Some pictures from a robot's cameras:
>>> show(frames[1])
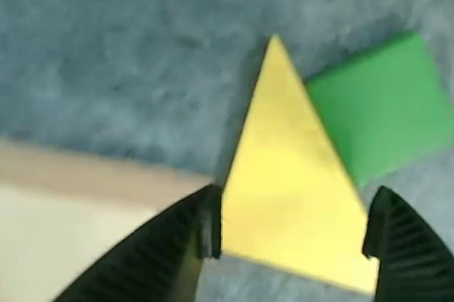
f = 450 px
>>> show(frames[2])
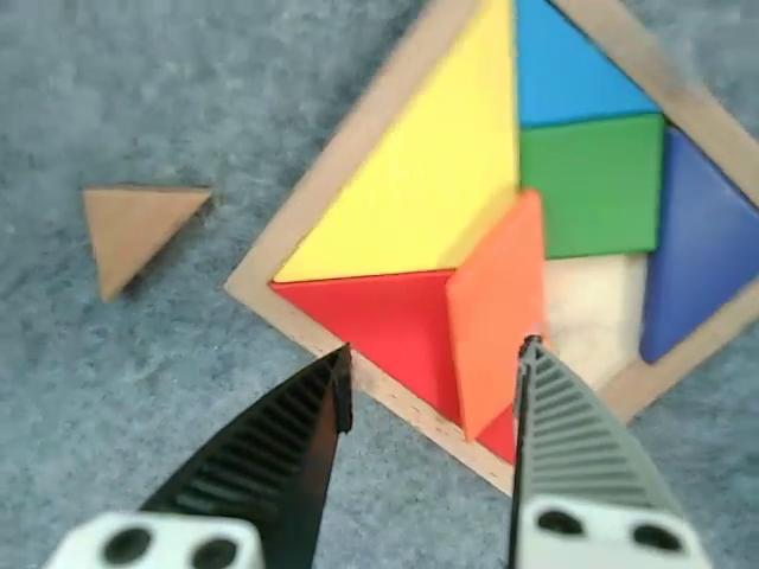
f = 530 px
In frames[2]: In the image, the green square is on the right.
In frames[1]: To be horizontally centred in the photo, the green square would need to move left.
